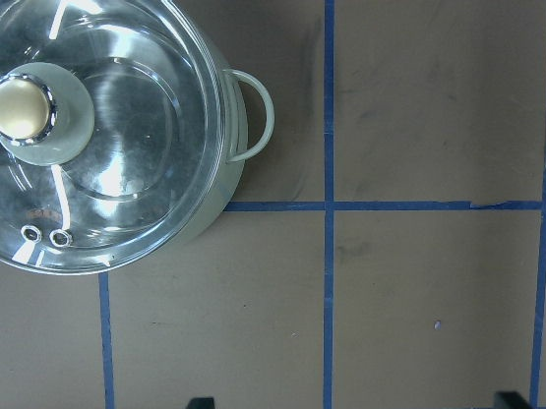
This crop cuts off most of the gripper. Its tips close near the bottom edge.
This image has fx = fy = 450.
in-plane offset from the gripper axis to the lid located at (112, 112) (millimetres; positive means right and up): -182, 140
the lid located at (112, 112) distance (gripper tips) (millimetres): 326
